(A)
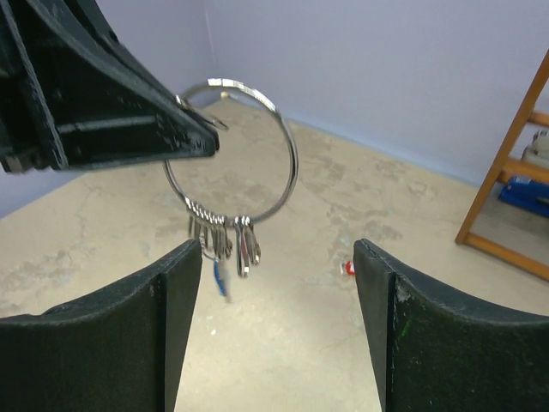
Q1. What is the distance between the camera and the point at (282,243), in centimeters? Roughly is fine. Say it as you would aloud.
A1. Fifty-three centimetres

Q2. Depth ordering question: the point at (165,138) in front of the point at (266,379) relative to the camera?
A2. Yes

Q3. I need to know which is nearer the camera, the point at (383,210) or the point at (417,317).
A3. The point at (417,317)

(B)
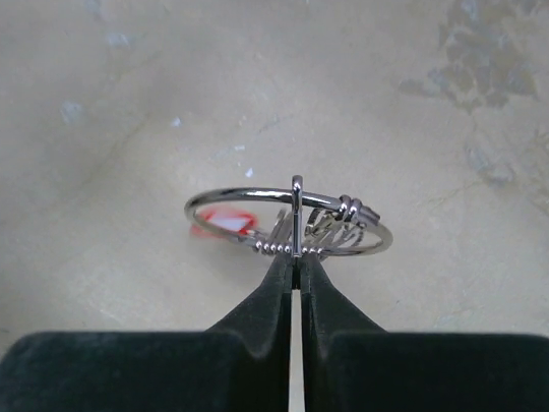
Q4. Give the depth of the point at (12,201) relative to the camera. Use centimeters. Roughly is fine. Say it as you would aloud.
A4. Thirty-two centimetres

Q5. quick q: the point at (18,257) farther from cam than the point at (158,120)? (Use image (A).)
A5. Yes

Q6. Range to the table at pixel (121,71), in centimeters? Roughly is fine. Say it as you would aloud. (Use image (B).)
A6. Thirty-three centimetres

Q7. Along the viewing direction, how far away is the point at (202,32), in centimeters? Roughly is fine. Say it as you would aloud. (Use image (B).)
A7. Thirty-four centimetres

